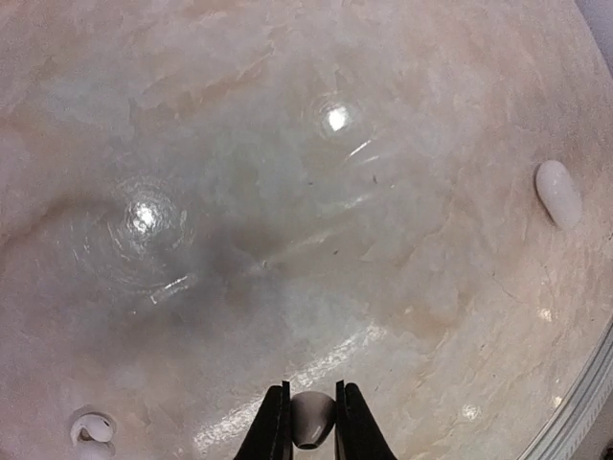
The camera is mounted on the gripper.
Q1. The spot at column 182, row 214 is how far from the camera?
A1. Roughly 14.0 centimetres

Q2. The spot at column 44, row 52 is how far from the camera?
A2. Roughly 11.5 centimetres

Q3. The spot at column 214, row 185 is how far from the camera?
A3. Roughly 14.4 centimetres

